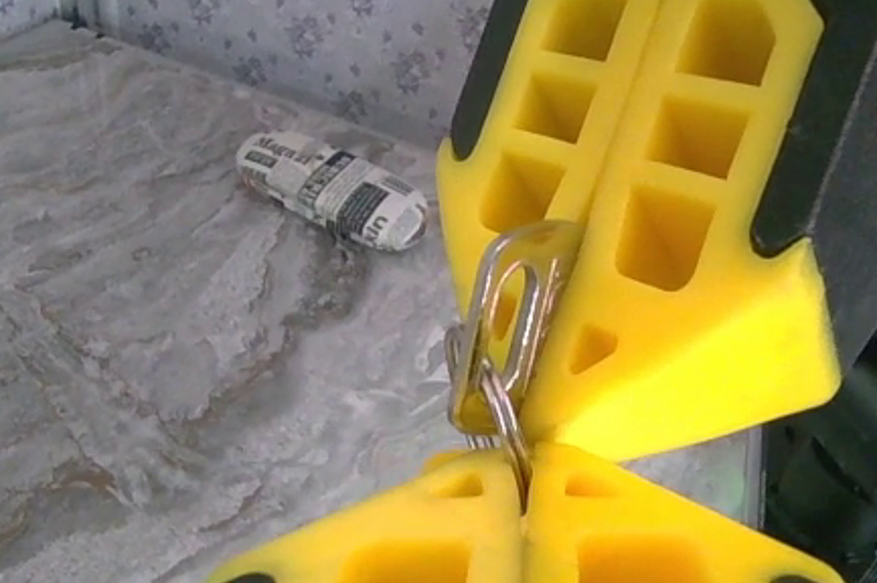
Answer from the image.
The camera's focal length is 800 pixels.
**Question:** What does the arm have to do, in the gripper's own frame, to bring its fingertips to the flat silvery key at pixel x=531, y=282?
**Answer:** Right: 1 millimetre, up: 24 millimetres and forward: 8 millimetres.

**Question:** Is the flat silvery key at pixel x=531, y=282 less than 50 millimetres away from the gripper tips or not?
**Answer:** Yes.

